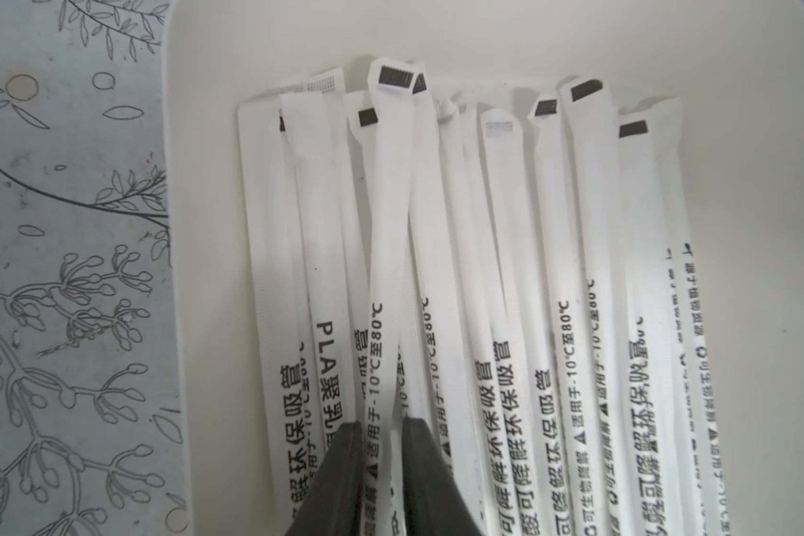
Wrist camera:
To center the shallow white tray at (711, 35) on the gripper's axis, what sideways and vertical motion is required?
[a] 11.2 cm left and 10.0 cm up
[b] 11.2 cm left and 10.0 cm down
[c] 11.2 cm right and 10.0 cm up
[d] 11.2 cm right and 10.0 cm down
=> [c] 11.2 cm right and 10.0 cm up
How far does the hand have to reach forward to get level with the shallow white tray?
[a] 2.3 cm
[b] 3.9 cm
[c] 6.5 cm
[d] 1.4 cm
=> [c] 6.5 cm
